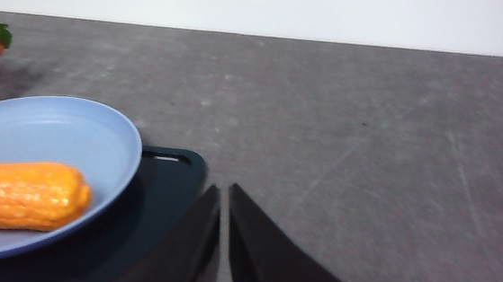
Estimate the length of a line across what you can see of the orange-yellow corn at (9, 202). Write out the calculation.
Actual size ≈ 4.4 cm
Edge pixels: (9, 163), (9, 228)
Size in the image = 228 - 163 = 65 px
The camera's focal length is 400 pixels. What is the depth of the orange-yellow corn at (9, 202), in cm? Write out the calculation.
Distance from the camera = focal length × actual size / size in the image = 400 × 4.4 / 65 = 27.1 cm
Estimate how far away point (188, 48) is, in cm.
64.9
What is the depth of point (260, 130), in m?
0.440
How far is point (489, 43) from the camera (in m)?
0.661
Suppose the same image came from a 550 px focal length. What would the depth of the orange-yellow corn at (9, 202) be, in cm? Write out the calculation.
Distance from the camera = focal length × actual size / size in the image = 550 × 4.4 / 65 = 37.2 cm
